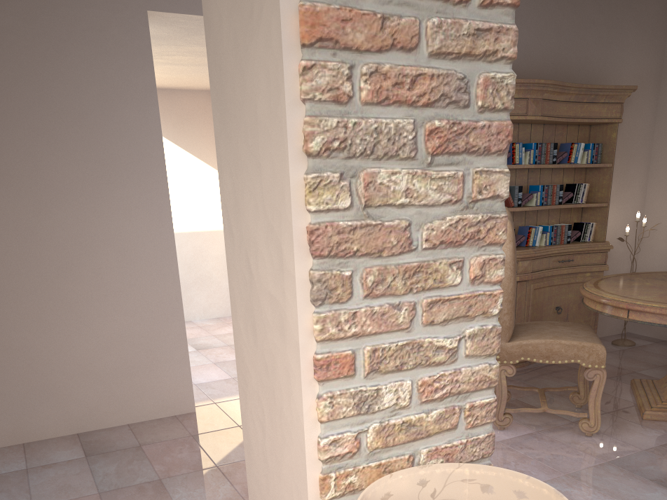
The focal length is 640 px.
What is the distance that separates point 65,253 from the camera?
12.0 ft

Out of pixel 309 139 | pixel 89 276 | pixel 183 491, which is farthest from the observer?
pixel 89 276

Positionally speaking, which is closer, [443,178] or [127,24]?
[443,178]

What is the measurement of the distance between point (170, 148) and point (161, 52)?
194 cm

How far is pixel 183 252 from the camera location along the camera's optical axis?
22.7 feet

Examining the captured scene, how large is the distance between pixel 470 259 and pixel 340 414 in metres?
0.39

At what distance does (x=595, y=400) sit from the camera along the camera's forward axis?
3.35 metres

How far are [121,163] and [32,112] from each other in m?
0.46

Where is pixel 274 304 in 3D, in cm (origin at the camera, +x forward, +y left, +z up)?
(122, 11, -10)

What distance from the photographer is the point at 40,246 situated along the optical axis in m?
3.61

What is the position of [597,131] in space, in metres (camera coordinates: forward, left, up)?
(5.21, -2.03, 0.88)

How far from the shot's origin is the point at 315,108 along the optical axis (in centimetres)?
110

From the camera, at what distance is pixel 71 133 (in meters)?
3.67

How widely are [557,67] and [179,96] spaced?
11.7 ft

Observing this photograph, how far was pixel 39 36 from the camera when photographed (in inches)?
141

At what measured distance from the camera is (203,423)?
150 inches

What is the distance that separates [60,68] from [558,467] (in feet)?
10.6

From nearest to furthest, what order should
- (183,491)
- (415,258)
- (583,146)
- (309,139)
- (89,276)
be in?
(309,139) < (415,258) < (183,491) < (89,276) < (583,146)

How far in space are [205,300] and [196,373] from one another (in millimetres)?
2176

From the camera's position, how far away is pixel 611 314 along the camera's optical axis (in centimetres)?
354

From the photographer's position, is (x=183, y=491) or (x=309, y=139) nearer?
(x=309, y=139)

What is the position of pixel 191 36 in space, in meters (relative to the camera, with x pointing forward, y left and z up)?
(4.47, 0.87, 1.27)
